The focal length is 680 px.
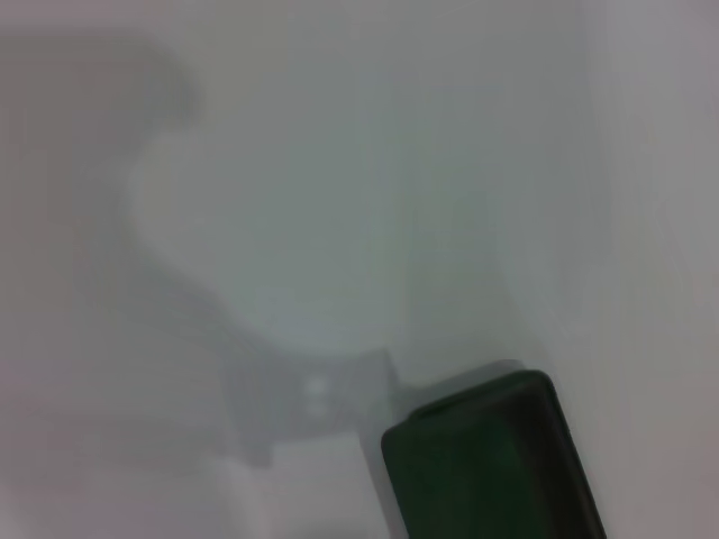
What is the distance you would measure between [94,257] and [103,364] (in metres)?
0.04

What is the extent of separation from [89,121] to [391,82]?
0.13m

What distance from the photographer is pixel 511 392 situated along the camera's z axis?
11.30 inches

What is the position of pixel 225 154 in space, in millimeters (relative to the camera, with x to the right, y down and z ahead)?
(-53, -50, 288)

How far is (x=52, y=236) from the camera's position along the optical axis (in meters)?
0.27

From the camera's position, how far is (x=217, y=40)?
294 mm

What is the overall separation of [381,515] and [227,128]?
0.570 ft

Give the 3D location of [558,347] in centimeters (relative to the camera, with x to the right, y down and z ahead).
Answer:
(9.2, 3.3, 30.6)

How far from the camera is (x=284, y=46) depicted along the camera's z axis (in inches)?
11.76

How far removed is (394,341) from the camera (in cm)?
29.2

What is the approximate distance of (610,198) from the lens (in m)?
0.32

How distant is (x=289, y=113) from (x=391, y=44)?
0.189 feet

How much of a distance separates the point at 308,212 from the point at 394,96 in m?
0.07

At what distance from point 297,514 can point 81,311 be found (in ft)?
0.39

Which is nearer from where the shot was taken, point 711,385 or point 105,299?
point 105,299

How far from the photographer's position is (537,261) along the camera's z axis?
1.014ft

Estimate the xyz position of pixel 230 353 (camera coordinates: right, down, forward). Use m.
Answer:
(-0.049, 0.033, 0.279)

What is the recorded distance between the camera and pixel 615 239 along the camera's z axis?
318 millimetres

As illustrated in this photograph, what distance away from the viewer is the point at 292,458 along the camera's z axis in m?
0.28
